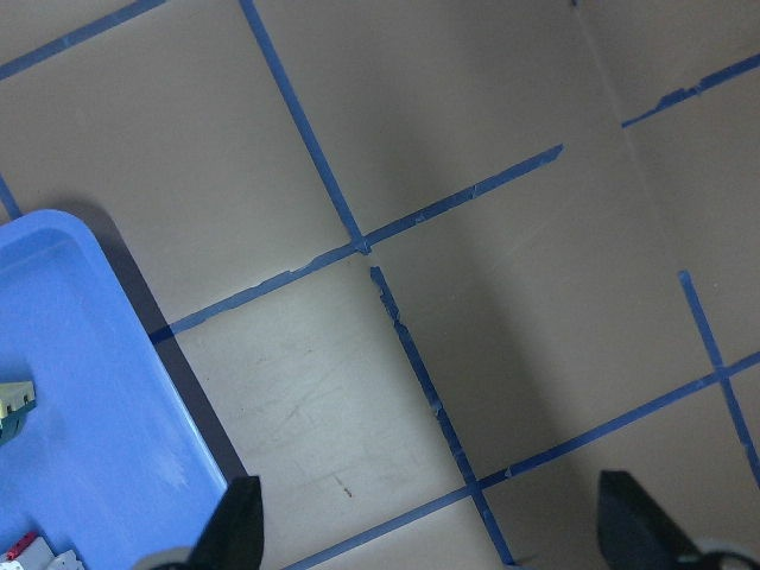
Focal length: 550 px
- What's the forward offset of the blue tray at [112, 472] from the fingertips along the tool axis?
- 29.6 cm
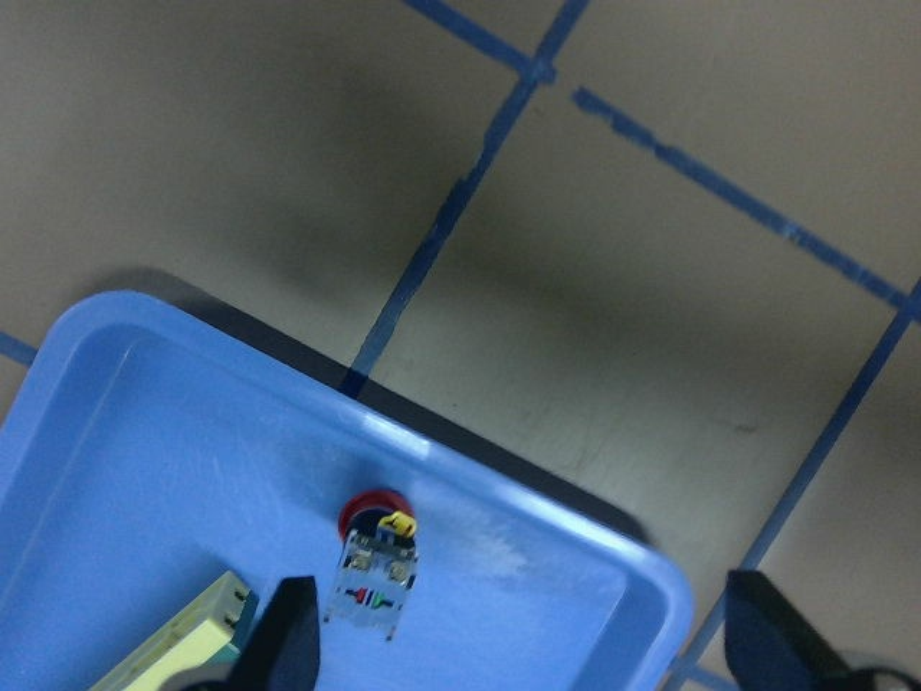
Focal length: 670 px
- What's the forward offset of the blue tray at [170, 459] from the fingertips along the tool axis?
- 12.5 cm
